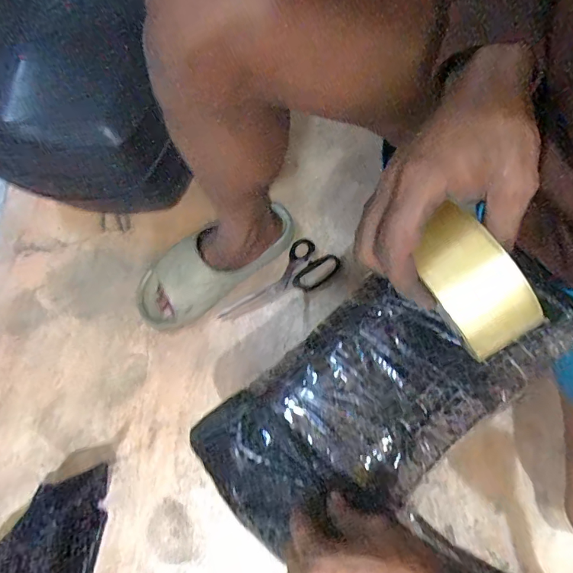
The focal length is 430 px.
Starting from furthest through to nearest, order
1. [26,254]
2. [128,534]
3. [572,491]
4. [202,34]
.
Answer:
1. [26,254]
2. [128,534]
3. [572,491]
4. [202,34]

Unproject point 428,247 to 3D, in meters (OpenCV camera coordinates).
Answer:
(0.089, -0.025, 0.272)

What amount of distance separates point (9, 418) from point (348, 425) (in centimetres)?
62.3

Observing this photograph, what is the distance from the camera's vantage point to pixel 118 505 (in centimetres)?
67.9

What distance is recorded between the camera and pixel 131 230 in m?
0.793

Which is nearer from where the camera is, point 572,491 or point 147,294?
point 572,491

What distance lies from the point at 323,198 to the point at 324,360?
401mm

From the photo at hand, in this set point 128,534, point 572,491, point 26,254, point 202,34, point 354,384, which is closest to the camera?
point 202,34

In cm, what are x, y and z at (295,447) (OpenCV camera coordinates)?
(0.9, 14.9, 40.3)

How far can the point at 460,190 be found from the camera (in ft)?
0.852

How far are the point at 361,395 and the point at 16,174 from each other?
0.597 metres

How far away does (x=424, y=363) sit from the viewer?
0.407m

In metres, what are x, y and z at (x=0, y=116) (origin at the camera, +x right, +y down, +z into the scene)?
(-0.372, -0.221, 0.561)

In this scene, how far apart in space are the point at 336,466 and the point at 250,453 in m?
0.084

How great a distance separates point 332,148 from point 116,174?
0.366 m

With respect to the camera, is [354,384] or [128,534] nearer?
[354,384]

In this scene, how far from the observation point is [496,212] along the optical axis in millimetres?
264

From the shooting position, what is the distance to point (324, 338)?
0.451m

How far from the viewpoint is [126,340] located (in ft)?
2.439

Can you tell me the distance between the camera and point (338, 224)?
2.476 feet

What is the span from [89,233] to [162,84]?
486mm

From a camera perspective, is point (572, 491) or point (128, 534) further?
point (128, 534)

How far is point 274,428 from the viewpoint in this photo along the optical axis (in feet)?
1.365
